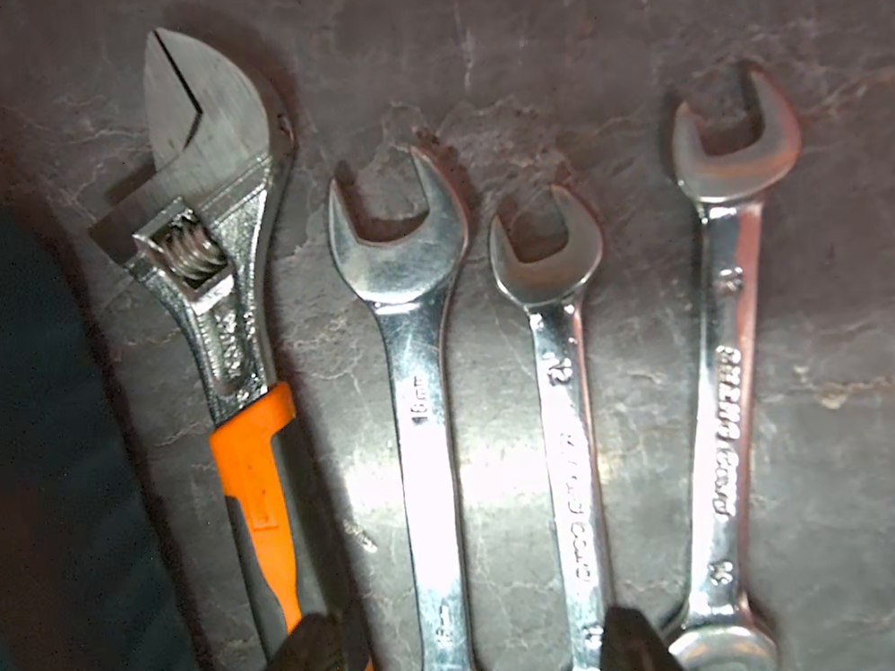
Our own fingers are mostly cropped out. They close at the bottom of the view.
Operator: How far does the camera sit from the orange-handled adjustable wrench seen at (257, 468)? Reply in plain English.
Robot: About 15.6 centimeters from the camera.
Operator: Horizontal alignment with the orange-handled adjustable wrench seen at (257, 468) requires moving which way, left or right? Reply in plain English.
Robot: Pretty sure it's left.
